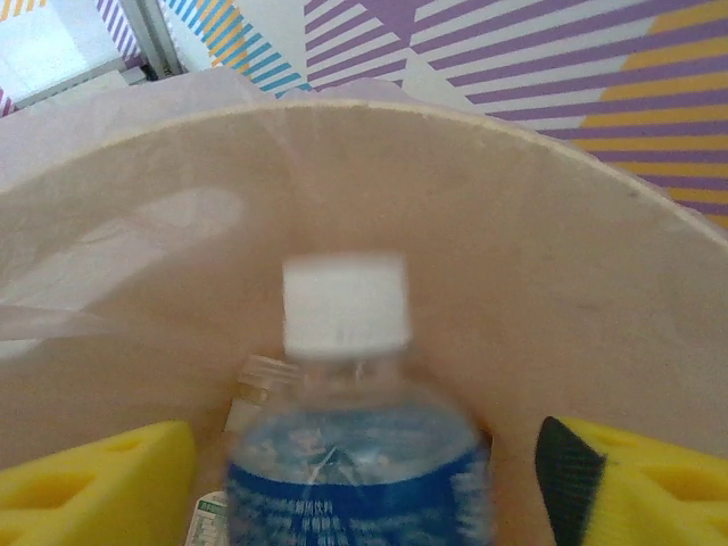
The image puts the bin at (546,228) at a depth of 14 centimeters.
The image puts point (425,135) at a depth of 13 centimeters.
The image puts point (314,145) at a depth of 13 centimeters.
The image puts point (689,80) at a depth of 12 centimeters.
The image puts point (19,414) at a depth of 14 centimeters.
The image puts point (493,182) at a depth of 13 centimeters.
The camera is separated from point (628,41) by 13 centimeters.
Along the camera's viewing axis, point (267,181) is 14 centimeters out.
